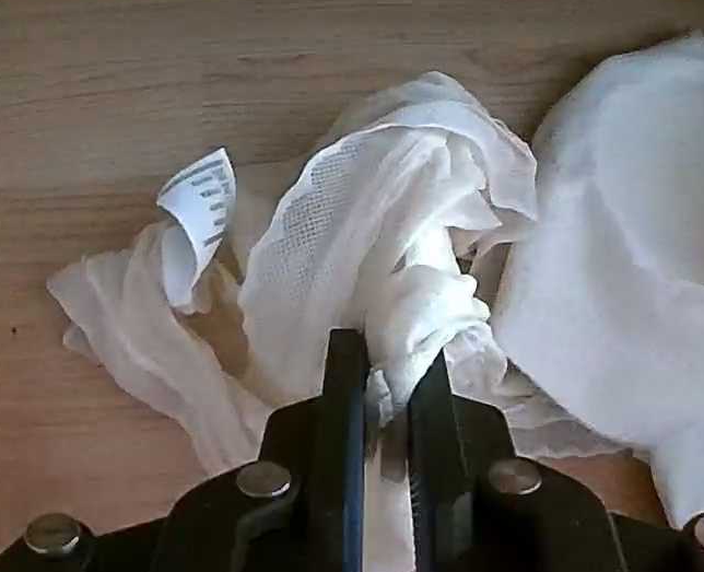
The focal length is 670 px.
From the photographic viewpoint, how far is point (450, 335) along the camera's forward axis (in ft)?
0.34

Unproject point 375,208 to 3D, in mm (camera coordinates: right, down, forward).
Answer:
(4, -12, 106)

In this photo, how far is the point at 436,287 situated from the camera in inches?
4.05

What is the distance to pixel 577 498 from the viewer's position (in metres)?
0.07

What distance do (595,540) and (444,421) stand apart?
1.22 inches

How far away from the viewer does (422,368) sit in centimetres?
10.2

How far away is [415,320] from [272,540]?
0.136 ft

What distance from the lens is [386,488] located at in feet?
0.33

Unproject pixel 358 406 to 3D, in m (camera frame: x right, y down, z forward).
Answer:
(0.001, 0.017, 0.093)

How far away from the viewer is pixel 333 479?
0.261 feet

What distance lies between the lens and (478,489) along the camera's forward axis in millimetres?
77

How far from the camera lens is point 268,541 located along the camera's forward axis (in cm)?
7.4

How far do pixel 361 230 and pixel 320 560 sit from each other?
54 millimetres

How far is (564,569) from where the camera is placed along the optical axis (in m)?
0.06

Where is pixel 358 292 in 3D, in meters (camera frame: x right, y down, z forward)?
(0.001, 0.001, 0.107)
